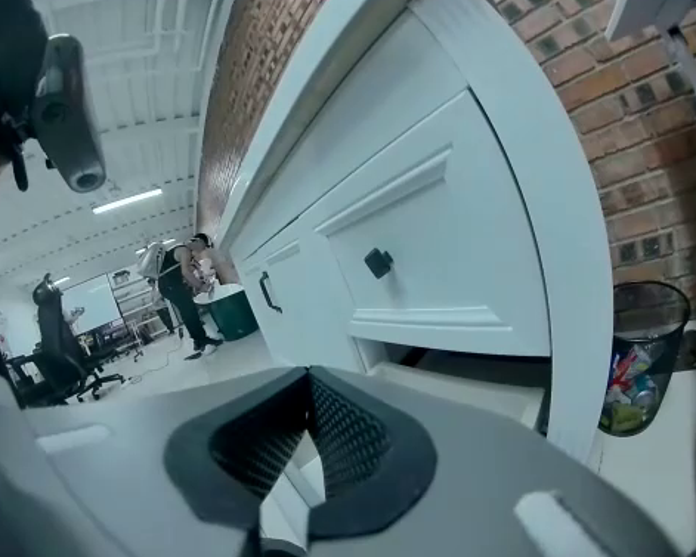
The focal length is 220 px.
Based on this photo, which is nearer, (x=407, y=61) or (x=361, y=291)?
(x=407, y=61)

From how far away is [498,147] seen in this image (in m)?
0.134

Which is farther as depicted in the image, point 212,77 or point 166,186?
point 166,186

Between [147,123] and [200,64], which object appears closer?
[200,64]

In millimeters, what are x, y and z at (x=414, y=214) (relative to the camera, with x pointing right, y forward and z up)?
(66, 212, 61)

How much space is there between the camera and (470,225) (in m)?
0.176

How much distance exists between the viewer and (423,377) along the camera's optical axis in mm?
330

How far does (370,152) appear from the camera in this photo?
21.4 cm

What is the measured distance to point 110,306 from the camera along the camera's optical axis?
267.2 cm

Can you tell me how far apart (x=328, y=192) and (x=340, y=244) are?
0.241 feet

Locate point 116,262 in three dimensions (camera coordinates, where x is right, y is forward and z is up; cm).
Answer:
(-518.1, 342.2, 25.6)

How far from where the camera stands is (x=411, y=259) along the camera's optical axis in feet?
0.780

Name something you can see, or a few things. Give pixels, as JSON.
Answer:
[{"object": "mesh waste bin", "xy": [642, 355]}]

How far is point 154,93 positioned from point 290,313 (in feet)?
9.867

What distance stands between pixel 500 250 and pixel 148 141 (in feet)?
11.780

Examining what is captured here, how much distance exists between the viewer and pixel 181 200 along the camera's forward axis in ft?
12.085

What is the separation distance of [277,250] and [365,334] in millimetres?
272

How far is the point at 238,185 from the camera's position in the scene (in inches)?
16.20
